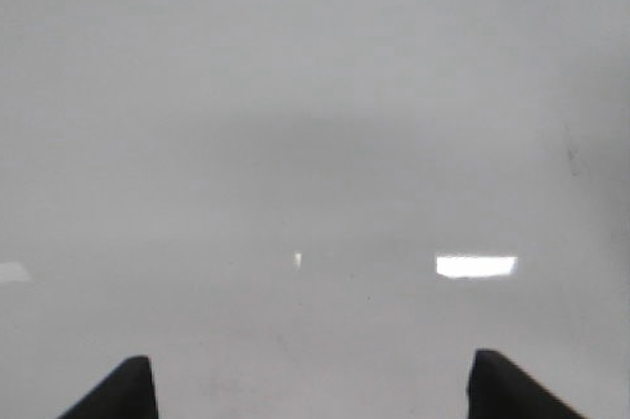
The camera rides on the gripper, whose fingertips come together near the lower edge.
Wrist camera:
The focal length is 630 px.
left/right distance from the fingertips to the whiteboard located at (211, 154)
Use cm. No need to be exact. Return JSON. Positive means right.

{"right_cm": -5}

